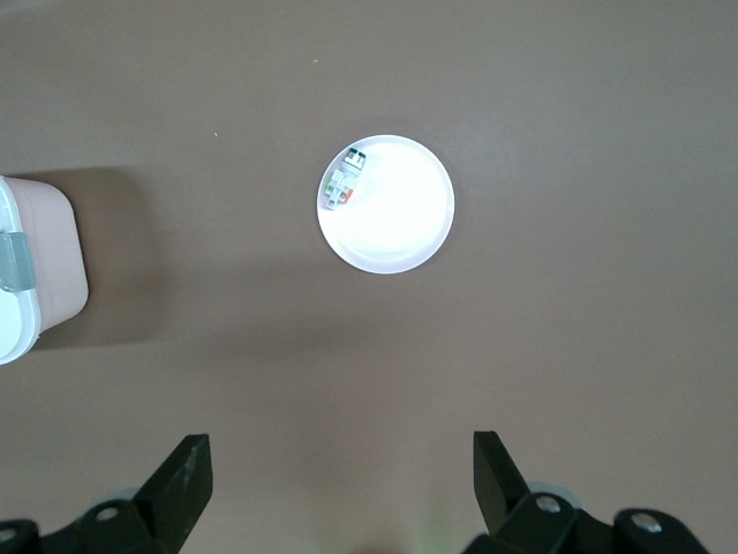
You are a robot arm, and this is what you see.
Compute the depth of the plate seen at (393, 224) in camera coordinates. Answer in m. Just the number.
0.618
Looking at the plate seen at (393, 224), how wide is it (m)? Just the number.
0.184
